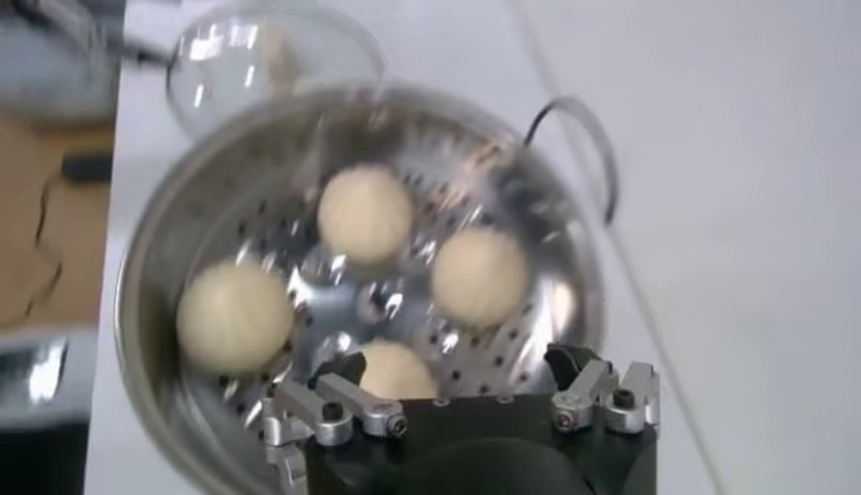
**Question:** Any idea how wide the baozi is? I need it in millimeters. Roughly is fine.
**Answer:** 72 mm

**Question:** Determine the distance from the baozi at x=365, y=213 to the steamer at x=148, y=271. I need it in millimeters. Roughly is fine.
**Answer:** 144 mm

